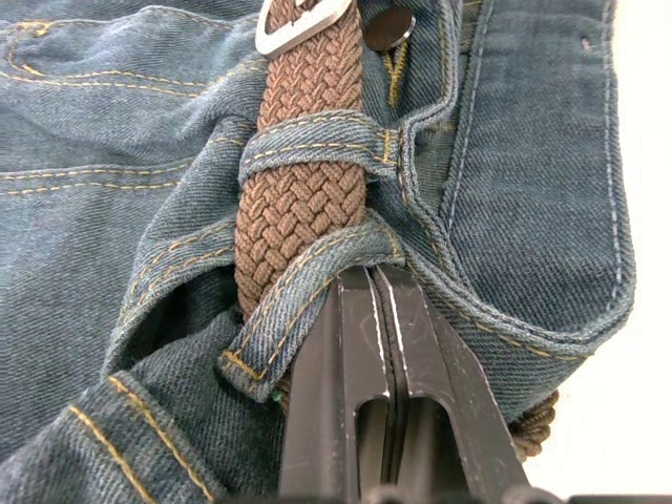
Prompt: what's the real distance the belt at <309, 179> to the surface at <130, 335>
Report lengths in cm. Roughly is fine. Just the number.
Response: 5

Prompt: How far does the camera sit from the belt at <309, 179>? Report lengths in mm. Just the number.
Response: 91

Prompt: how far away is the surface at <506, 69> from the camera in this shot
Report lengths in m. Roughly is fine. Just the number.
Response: 0.12

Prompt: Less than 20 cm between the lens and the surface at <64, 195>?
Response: yes

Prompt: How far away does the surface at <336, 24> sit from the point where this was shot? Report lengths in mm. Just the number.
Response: 106

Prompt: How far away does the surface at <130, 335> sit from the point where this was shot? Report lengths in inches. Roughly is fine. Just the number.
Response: 3

